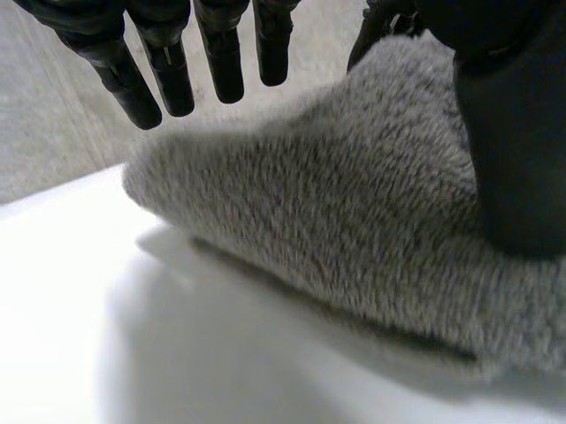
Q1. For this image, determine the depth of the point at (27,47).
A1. About 20.0 inches.

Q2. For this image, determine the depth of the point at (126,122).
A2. About 23.9 inches.

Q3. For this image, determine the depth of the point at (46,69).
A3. About 20.7 inches.

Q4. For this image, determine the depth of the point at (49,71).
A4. About 20.8 inches.

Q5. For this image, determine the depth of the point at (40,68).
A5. About 20.5 inches.

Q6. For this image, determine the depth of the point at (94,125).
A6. About 22.7 inches.

